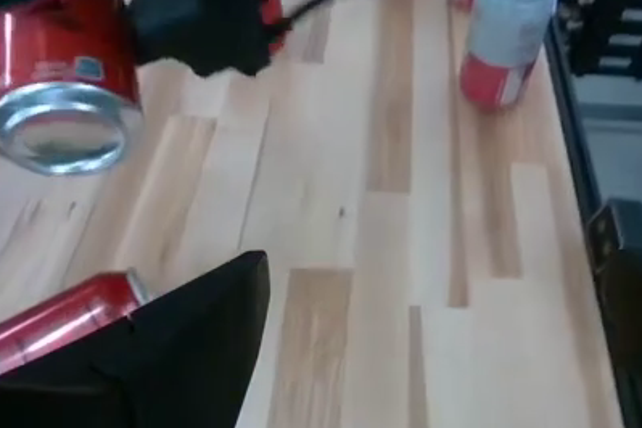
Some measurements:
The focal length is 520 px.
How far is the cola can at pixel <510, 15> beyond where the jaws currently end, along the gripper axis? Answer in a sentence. It's 346 millimetres.
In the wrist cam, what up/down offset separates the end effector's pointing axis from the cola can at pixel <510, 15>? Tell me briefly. 40 millimetres up in the tool frame.
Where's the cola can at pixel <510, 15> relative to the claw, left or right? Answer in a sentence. The answer is right.
